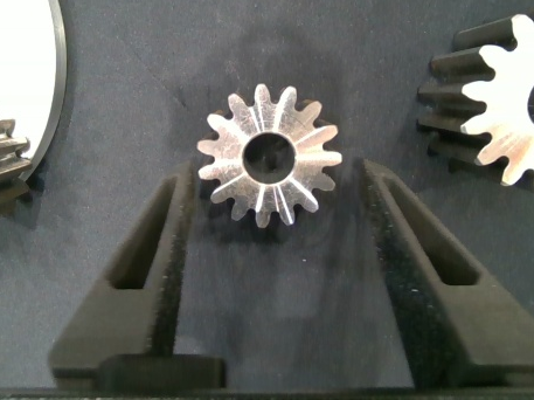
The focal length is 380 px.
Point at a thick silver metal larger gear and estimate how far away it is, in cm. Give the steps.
Location: (268, 123)
Edge pixels: (260, 84), (275, 211)
Size in pixels = sqrt((275 - 260)^2 + (211 - 84)^2) = 128 px
Actual size ≈ 3.6 cm
Depth = focal length * actual size / size in pixels = 380 * 3.6 / 128 = 10.7 cm
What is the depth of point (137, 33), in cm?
12.6
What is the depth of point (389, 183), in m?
0.11
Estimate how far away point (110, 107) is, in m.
0.13
